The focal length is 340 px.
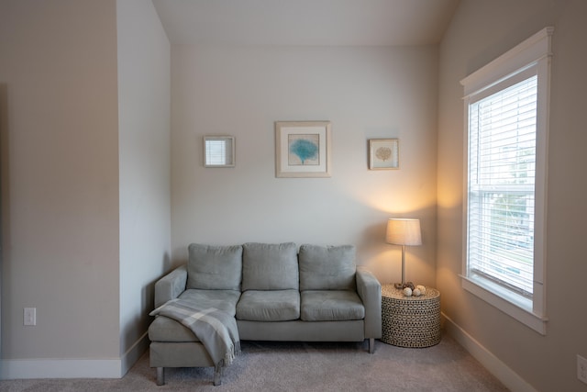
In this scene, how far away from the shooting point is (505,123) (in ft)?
8.00

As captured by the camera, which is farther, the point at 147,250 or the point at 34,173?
the point at 147,250

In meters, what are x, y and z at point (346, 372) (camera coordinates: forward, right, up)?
(2.60, 0.40, -1.34)

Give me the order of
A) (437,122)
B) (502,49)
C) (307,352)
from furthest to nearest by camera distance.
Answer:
(437,122) > (307,352) > (502,49)

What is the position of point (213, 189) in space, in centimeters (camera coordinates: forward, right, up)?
(364, -85, 7)

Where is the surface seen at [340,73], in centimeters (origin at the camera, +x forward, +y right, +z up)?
(362, 50, 129)

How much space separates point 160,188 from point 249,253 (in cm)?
108

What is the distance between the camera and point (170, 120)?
142 inches

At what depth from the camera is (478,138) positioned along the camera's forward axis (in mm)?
2789

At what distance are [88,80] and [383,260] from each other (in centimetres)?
312

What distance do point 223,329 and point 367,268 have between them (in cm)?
173

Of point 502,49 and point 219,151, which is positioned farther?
point 219,151

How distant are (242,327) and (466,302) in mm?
1935

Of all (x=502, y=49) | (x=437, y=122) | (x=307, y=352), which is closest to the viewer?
(x=502, y=49)

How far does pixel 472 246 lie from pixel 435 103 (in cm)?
156

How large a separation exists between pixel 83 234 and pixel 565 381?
127 inches

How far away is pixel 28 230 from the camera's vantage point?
2.54m

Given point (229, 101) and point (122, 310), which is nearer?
point (122, 310)

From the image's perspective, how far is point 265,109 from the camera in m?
3.63

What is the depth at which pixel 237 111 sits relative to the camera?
363 cm

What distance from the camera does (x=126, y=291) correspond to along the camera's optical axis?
2648 mm

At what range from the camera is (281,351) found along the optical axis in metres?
2.95

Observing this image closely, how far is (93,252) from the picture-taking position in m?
2.56
